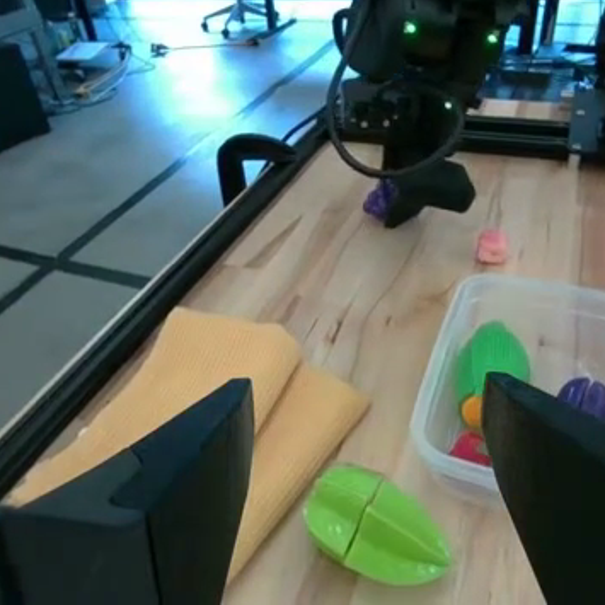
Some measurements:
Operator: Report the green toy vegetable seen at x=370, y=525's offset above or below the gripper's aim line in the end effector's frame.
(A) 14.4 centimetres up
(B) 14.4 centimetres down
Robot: (B)
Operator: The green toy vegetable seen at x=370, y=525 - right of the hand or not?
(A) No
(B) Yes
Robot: (B)
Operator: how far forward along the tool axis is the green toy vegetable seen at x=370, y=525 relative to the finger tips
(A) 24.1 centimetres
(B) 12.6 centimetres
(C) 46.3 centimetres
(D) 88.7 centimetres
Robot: (B)
